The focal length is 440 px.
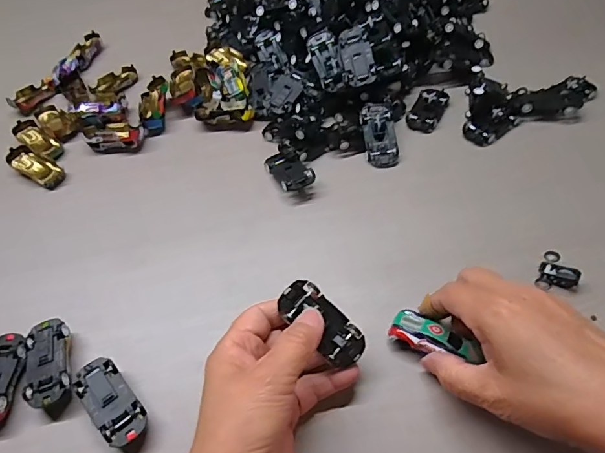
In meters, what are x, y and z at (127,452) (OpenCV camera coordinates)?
(-0.118, 0.153, 0.285)

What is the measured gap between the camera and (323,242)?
0.391 m

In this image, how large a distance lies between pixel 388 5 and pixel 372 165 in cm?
18.9

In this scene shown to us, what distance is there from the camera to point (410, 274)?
0.363 metres

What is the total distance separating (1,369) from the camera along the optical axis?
0.988ft

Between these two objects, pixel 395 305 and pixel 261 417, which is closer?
pixel 261 417

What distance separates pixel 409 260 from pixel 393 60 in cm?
21.8

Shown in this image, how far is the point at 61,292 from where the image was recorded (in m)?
0.365

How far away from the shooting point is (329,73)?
0.455 m

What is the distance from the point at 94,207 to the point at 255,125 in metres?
0.190

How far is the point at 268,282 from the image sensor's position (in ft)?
1.232

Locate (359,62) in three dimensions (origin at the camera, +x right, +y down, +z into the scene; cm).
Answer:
(5.6, -16.5, 45.1)

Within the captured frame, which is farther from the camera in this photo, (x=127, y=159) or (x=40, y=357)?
(x=127, y=159)

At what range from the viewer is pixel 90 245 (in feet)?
1.311

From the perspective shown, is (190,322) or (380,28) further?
(380,28)

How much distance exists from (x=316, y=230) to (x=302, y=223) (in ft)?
0.049

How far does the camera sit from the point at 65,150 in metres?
0.465

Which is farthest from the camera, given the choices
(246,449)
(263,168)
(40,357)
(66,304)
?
(263,168)

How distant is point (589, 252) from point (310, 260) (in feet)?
0.931

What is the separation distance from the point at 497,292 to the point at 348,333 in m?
0.095

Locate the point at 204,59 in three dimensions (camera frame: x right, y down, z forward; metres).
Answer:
(-0.124, -0.209, 0.548)

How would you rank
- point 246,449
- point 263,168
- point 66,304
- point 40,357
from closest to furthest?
point 246,449, point 40,357, point 66,304, point 263,168

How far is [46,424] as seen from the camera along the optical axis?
29.6 cm
